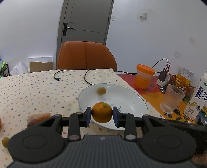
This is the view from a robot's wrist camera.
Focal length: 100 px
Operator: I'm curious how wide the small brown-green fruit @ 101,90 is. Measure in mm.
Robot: 33 mm
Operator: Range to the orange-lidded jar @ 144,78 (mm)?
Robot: 450 mm
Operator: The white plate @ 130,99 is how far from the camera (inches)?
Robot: 12.9 in
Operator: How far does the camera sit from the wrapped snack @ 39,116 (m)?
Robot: 0.188 m
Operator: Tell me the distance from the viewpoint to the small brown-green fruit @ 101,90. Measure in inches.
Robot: 13.1 in
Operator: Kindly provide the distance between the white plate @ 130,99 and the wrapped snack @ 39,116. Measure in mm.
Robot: 291 mm
